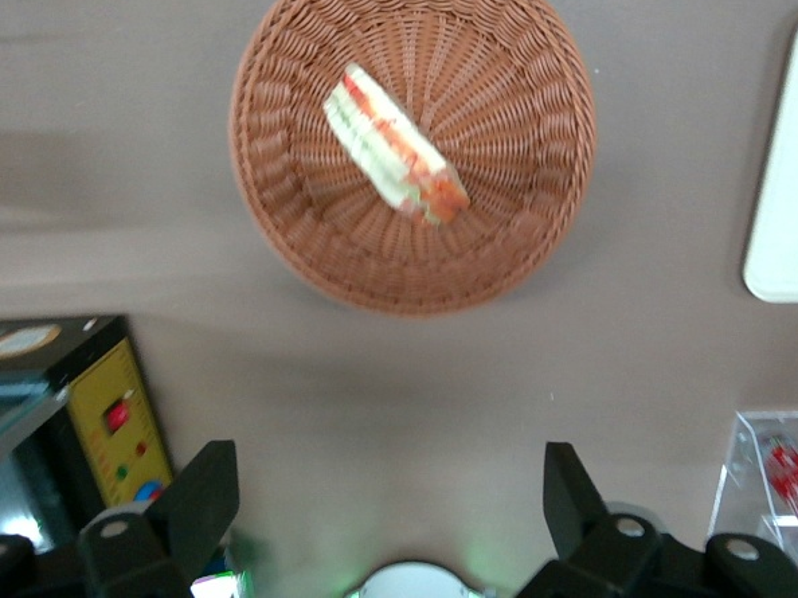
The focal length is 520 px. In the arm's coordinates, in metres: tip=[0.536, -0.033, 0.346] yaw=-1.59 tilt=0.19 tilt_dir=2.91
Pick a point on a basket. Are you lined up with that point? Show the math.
Basket: at (458, 39)
Going straight down, the gripper lands at: (432, 211)
Gap right in the picture ≈ 0.023 m
Gap up in the picture ≈ 0.146 m
Picture right, in the arm's axes = (cos(yaw), sin(yaw)) = (cos(-1.59), sin(-1.59)) = (-0.019, -1.000)
Picture up, in the arm's axes = (-sin(yaw), cos(yaw)) = (1.000, -0.019)
Move = gap right · picture right + gap up · picture up = 0.023 · (-0.019, -1.000) + 0.146 · (1.000, -0.019) = (0.146, -0.026) m
Target = tip + move = (0.536, -0.033) + (0.146, -0.026) = (0.682, -0.059) m
Distance to move = √(0.146² + (-0.026)²) = 0.148 m
Lined up (within 0.02 m)? 0.148 ≥ 0.02, so no
